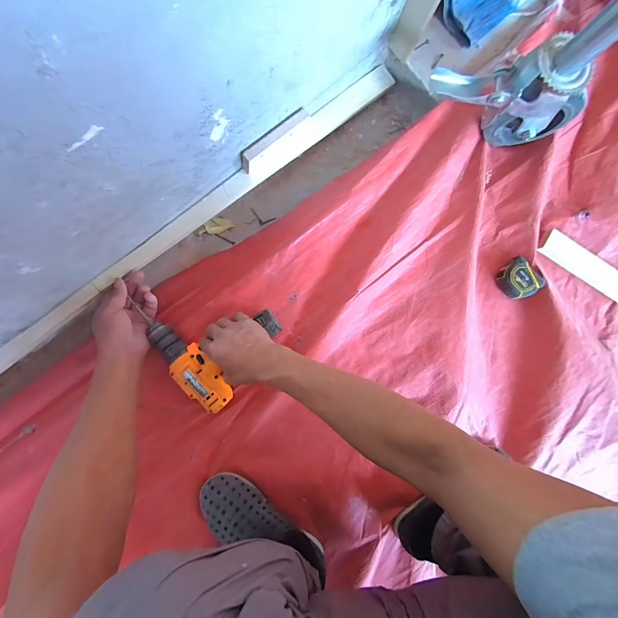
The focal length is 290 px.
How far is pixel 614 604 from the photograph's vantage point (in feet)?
0.53

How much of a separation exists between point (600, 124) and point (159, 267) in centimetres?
92.8

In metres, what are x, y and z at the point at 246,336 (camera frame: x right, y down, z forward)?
(-0.099, 0.043, 0.455)

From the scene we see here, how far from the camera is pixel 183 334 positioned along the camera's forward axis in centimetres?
53.2

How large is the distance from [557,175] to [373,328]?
0.50m

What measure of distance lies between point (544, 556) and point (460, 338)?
0.39 metres

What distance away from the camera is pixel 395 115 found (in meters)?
0.62

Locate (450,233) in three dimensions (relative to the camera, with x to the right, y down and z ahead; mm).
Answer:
(276, -147, 561)

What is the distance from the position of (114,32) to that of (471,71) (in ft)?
2.20

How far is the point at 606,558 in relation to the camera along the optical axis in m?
0.18

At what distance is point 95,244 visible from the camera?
0.44 m

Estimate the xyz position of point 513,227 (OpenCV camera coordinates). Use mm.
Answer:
(413, -164, 579)

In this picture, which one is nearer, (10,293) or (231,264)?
(10,293)

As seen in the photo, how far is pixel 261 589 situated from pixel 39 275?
1.519 ft

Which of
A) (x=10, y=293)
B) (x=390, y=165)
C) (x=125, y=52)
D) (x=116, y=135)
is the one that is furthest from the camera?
(x=390, y=165)

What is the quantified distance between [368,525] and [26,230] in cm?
70.3

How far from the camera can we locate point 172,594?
168 millimetres

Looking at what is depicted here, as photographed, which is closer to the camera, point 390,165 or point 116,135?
point 116,135

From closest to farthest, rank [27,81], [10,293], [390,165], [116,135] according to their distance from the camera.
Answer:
[27,81] → [116,135] → [10,293] → [390,165]

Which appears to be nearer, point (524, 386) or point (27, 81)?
point (27, 81)

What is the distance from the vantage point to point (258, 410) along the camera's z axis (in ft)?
1.80

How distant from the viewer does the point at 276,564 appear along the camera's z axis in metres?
0.24

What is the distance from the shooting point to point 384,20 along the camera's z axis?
0.48 meters
